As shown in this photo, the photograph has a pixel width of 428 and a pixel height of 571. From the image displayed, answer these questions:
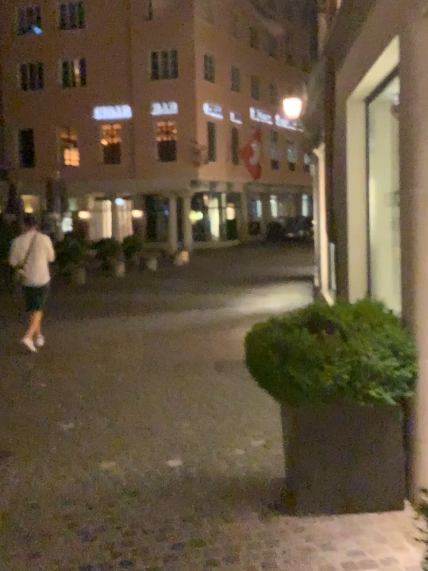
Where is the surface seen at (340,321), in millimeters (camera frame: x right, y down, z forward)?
(698, 194, 3773)

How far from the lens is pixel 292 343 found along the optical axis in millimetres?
3745

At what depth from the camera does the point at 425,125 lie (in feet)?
11.7

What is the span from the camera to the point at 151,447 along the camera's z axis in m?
4.99

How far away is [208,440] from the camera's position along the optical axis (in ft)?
16.6

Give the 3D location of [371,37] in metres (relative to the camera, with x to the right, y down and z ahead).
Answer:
(1.04, -1.64, 4.37)

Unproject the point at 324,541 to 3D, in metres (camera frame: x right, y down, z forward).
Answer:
(0.55, 1.26, 3.46)

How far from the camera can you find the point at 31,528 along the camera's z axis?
12.5 feet

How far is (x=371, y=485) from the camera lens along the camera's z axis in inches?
150

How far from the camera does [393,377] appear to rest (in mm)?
3726

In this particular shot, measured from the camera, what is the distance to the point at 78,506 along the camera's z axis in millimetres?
4050

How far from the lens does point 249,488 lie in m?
4.17
